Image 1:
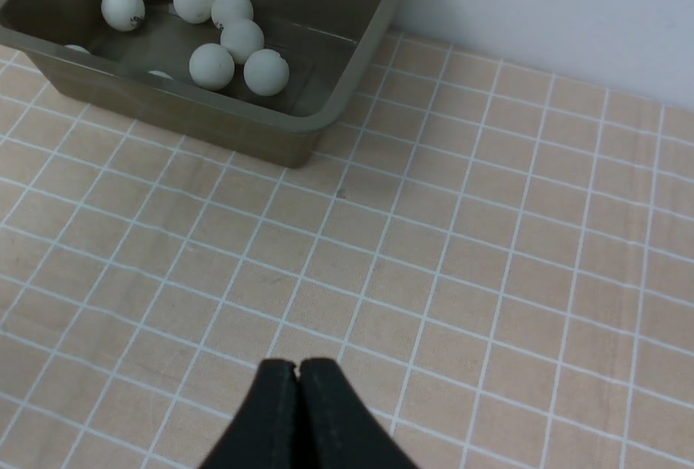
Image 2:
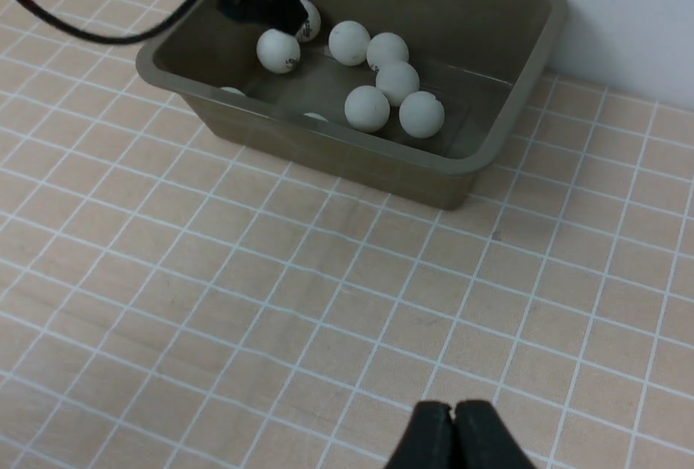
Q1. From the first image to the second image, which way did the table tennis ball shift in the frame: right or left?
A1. Right

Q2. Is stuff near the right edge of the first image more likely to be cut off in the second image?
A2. Yes

